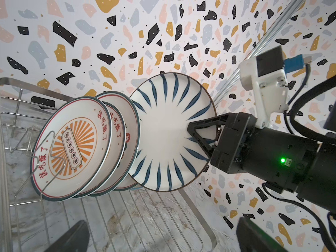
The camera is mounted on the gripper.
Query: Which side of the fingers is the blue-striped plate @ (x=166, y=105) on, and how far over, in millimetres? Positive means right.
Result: 11
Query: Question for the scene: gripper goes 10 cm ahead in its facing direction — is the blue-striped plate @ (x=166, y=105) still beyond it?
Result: Yes.
